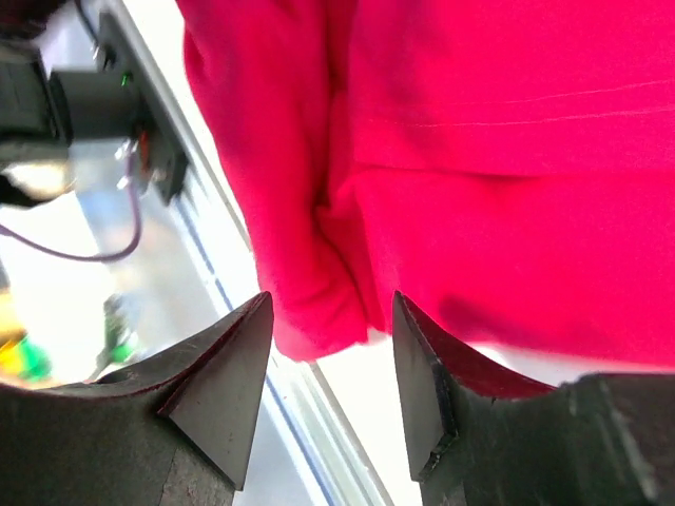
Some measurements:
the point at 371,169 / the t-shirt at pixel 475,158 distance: 0.043 m.
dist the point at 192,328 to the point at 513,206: 0.394 m.
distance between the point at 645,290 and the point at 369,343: 0.136 m.
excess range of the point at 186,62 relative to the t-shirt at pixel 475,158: 0.053 m.
